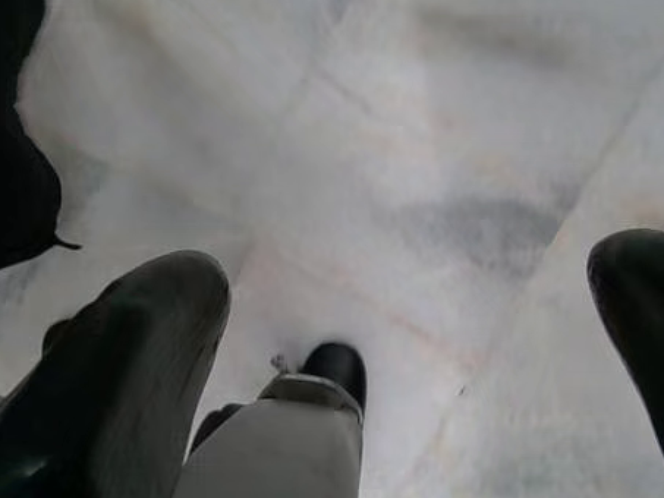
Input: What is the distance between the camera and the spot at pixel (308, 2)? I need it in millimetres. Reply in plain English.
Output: From the viewpoint of this photo, the spot at pixel (308, 2) is 621 millimeters away.
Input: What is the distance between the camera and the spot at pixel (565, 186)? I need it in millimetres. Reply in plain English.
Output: From the viewpoint of this photo, the spot at pixel (565, 186) is 612 millimeters away.
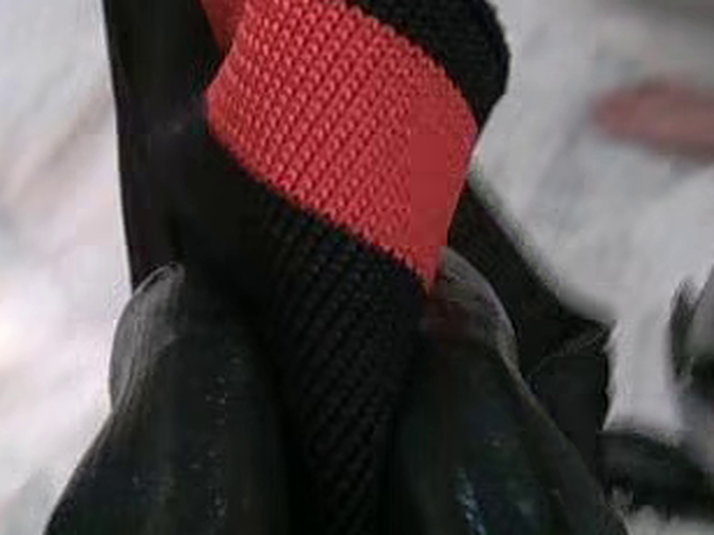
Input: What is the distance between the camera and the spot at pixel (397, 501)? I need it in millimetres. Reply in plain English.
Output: From the viewpoint of this photo, the spot at pixel (397, 501) is 60 millimeters away.
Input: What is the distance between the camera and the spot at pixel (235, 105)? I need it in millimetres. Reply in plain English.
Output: From the viewpoint of this photo, the spot at pixel (235, 105) is 66 millimeters away.
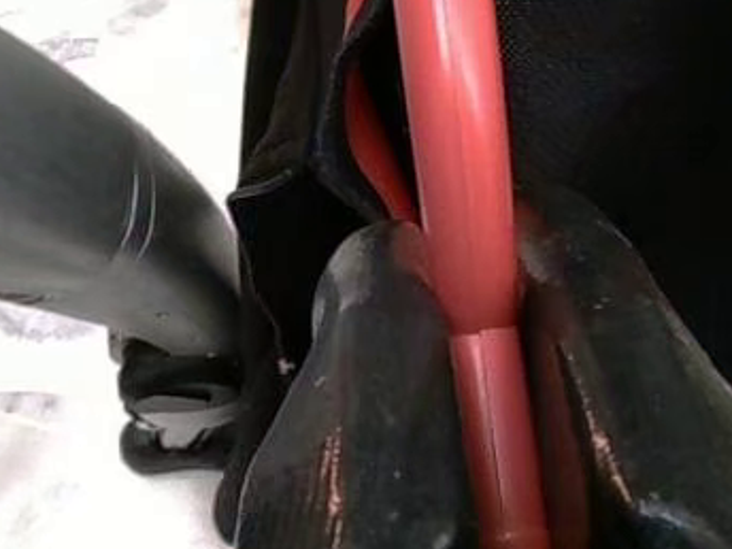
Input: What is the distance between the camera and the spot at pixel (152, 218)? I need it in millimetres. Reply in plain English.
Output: From the viewpoint of this photo, the spot at pixel (152, 218) is 363 millimeters away.
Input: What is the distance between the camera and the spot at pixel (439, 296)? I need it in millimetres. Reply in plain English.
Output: From the viewpoint of this photo, the spot at pixel (439, 296) is 79 millimeters away.
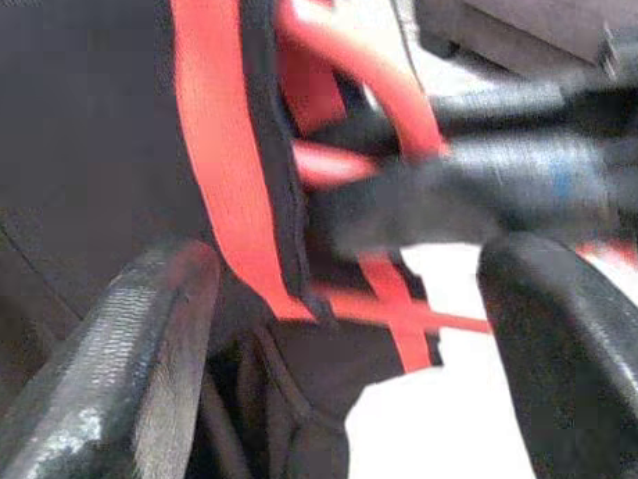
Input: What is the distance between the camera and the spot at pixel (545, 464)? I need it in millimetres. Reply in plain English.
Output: From the viewpoint of this photo, the spot at pixel (545, 464) is 79 millimeters away.
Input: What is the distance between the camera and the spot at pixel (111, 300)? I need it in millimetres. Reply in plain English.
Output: From the viewpoint of this photo, the spot at pixel (111, 300) is 73 millimeters away.
